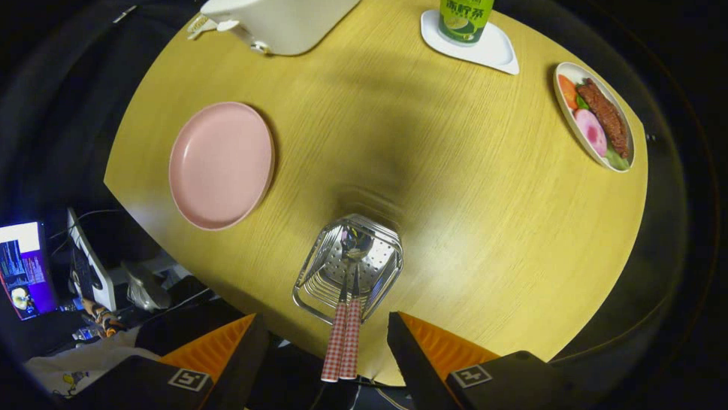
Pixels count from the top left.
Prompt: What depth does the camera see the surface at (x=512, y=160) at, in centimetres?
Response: 26.4

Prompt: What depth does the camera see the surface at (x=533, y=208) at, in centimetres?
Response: 25.9

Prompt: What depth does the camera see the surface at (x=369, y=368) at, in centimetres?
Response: 29.2

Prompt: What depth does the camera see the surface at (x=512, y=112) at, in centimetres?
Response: 26.2

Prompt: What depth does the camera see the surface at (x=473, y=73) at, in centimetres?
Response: 26.7

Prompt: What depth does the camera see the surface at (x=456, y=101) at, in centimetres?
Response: 27.2

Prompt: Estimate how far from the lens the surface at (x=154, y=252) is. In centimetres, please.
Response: 99.5

